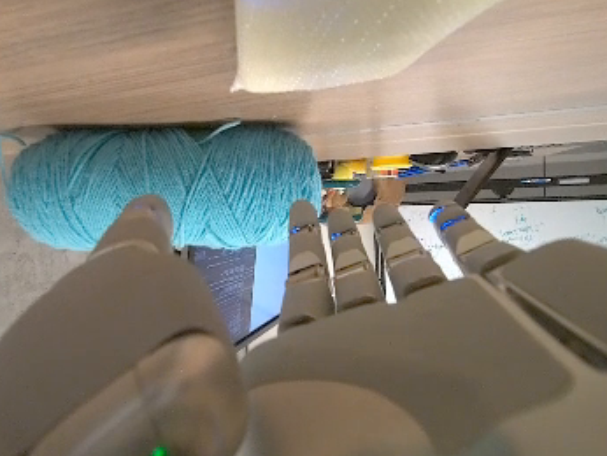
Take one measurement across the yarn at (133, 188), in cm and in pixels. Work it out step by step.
Actual span ~ 26.6 cm
Opposite edges: (8, 192), (320, 184)
Apparent span = sqrt((320 - 8)**2 + (192 - 184)**2) = 312 px
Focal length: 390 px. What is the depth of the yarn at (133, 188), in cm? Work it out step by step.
Depth = focal length * actual span / apparent span = 390 * 26.6 / 312 = 33.2 cm
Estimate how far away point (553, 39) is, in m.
0.180
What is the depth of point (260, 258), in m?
1.047
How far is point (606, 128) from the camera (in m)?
0.441
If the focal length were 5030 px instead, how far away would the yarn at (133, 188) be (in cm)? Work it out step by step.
Depth = focal length * actual span / apparent span = 5030 * 26.6 / 312 = 428.8 cm
